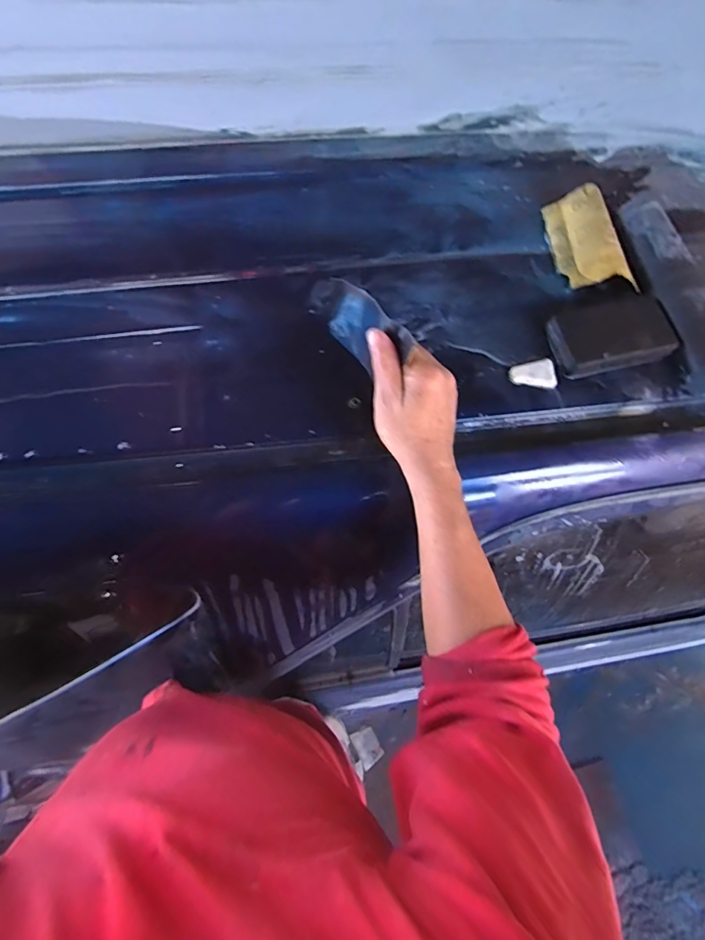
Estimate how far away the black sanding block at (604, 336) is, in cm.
51.8
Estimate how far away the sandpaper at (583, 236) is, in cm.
55.3
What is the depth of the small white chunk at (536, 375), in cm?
50.0
